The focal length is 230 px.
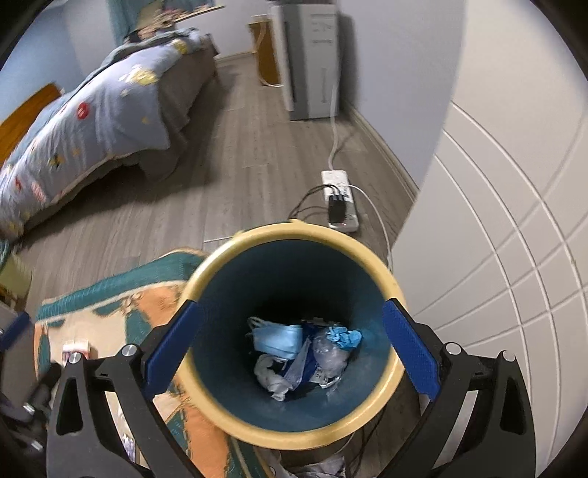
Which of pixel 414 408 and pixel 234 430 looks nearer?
pixel 234 430

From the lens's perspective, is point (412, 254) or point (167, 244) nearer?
point (412, 254)

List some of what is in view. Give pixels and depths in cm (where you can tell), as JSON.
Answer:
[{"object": "clear plastic wrapper", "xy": [329, 355]}, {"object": "light blue face mask", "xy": [277, 338], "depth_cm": 32.6}, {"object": "bin", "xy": [294, 430], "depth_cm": 17.2}, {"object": "bed", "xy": [95, 110]}, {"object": "white tissue", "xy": [270, 375], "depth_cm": 34.0}, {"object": "wood floor", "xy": [235, 191], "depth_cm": 72.0}]

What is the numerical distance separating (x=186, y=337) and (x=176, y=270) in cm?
23.6

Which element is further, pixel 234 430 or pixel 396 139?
pixel 396 139

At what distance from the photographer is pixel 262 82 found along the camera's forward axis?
1308 millimetres

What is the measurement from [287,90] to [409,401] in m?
1.15

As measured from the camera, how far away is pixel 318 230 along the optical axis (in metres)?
0.28

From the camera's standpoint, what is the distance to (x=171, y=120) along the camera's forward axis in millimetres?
684

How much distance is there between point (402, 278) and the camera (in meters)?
0.45

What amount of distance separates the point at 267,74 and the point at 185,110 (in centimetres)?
66.6

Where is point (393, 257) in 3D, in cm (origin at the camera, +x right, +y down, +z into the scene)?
(23.7, 3.8, 48.7)

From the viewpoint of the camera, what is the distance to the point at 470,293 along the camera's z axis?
8.82 inches

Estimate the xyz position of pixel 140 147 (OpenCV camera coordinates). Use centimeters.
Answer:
(-53.3, -33.0, 61.9)

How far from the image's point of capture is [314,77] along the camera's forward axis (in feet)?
2.55

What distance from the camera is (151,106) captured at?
0.53m

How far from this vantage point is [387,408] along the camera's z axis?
0.34 m

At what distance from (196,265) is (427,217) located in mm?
377
